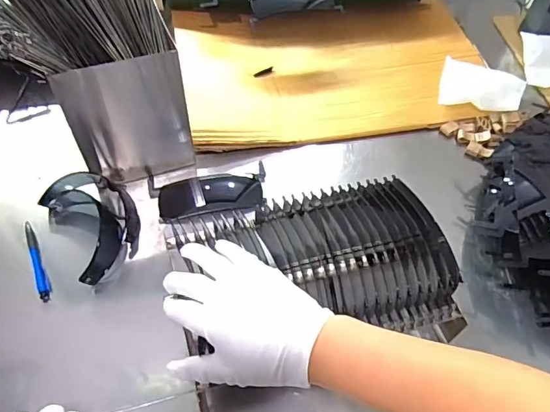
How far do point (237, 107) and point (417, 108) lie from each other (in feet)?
1.04

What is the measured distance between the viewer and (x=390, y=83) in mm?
816

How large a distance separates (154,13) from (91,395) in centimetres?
50.0

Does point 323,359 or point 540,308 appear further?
point 540,308

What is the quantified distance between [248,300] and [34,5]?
0.42m

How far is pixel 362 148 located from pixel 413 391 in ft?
1.66

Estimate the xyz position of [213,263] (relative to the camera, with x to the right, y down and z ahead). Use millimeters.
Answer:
(-61, 57, 441)

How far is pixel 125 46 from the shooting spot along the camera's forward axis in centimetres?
60.2

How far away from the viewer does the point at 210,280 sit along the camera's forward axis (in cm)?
42.0

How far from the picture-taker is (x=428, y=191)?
2.452 feet

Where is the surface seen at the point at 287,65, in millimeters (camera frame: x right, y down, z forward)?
(24, -268, 841)

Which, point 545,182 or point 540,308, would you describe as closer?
point 540,308

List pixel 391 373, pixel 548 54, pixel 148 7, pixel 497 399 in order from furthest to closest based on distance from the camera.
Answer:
pixel 548 54
pixel 148 7
pixel 391 373
pixel 497 399

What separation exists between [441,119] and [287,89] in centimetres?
27.7

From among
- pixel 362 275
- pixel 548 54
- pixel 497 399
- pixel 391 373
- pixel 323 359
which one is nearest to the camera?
pixel 497 399

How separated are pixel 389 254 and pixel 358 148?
24.2 centimetres

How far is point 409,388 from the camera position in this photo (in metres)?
0.31

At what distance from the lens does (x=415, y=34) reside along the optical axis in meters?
0.89

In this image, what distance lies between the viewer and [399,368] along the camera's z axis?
31.6 centimetres

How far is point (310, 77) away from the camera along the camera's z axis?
0.83 metres

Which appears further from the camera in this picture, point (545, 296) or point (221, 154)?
point (221, 154)

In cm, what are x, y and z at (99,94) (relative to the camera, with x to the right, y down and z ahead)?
(-22.5, -14.4, 56.9)

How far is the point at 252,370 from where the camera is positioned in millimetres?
380
